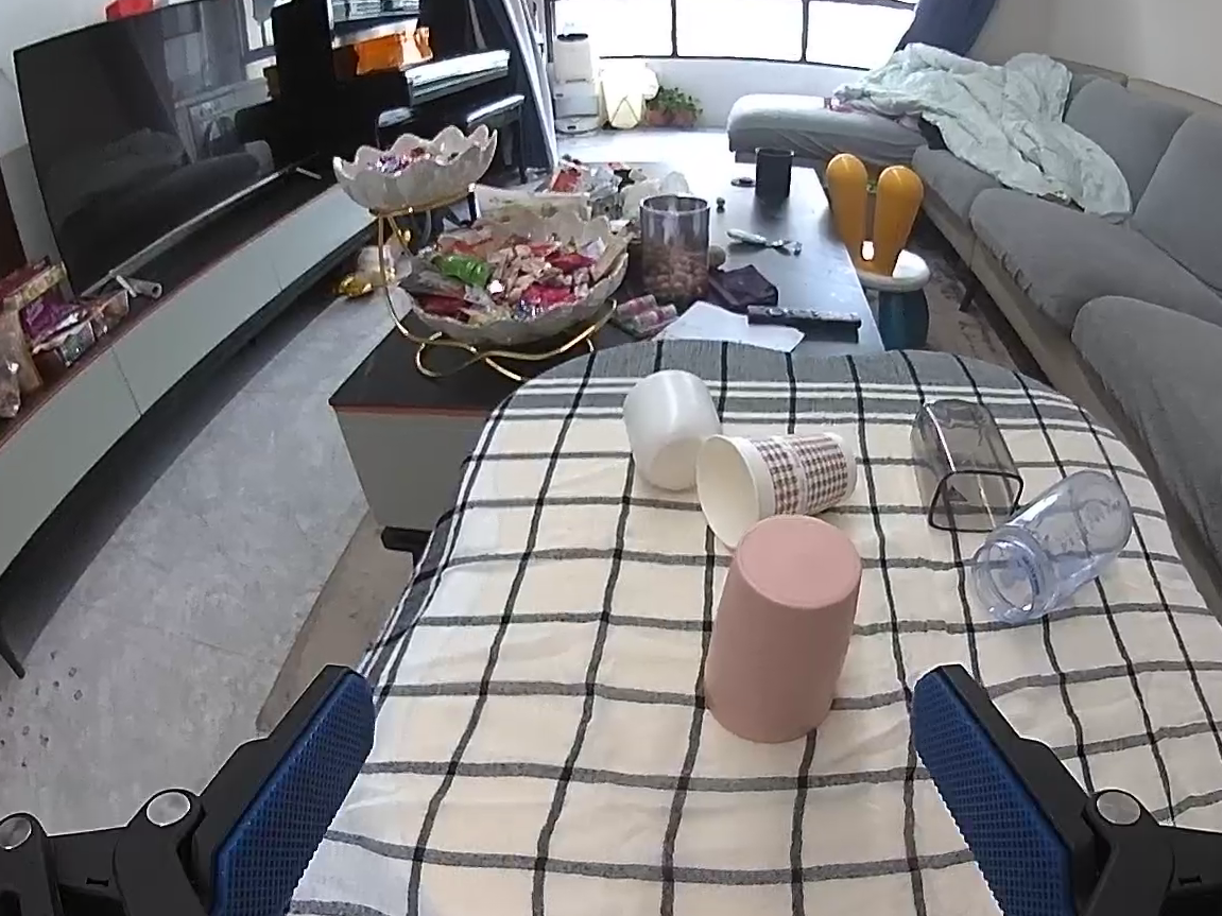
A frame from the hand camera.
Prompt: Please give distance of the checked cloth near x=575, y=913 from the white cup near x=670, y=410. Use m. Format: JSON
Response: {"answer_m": 0.321}

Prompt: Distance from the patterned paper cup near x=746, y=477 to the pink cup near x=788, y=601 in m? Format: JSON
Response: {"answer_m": 0.138}

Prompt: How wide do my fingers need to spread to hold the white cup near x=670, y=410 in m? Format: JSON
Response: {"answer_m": 0.064}

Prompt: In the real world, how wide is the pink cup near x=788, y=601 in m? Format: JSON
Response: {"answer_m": 0.063}

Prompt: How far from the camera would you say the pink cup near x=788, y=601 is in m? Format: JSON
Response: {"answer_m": 0.267}

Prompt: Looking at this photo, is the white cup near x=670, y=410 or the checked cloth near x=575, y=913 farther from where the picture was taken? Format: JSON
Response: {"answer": "white cup"}

